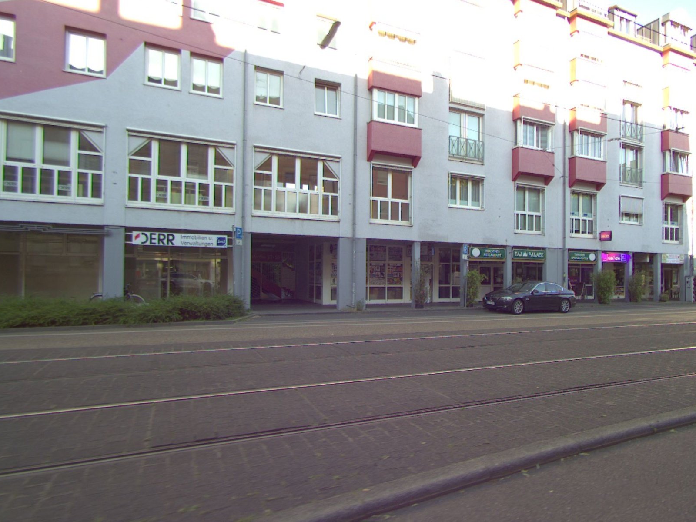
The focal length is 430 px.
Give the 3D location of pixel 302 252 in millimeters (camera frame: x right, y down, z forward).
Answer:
(-2599, -433, 24769)

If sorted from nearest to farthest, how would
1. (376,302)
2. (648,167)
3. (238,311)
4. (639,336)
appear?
(639,336) < (238,311) < (376,302) < (648,167)

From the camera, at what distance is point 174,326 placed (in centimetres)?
1374

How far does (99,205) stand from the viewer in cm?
1536

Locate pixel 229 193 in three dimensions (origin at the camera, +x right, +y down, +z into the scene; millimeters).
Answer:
(-4570, -2500, 16978)

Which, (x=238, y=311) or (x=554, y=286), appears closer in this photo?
(x=238, y=311)

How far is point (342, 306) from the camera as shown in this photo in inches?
725

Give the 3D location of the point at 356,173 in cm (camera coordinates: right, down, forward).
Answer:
(42, -371, 1900)

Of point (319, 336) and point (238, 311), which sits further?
point (238, 311)

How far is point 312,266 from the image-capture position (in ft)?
74.8

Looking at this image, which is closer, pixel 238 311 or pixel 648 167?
pixel 238 311

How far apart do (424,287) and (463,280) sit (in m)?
2.39

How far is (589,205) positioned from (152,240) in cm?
2328

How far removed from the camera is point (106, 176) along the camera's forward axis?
15464 millimetres

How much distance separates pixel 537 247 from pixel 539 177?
3.73 meters

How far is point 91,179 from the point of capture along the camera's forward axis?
15.6 meters

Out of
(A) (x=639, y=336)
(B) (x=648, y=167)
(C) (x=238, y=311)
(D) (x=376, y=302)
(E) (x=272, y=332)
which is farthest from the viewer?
(B) (x=648, y=167)

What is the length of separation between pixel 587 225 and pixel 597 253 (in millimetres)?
1713

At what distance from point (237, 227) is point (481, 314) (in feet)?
33.8

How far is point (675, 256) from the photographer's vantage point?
27.5 m

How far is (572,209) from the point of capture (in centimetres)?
2434

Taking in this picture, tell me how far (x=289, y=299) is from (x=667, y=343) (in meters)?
20.3

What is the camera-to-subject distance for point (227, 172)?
56.6ft
